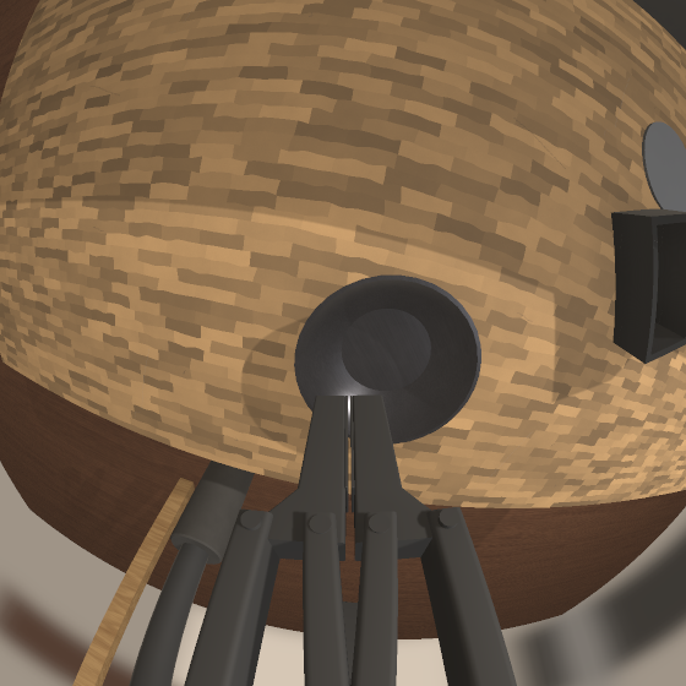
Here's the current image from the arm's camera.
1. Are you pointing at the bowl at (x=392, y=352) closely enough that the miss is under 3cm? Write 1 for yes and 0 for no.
0
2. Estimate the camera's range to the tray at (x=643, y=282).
16.2cm, roughly.
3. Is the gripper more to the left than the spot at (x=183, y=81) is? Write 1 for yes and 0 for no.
0
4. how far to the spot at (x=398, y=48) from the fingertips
approx 24.4cm
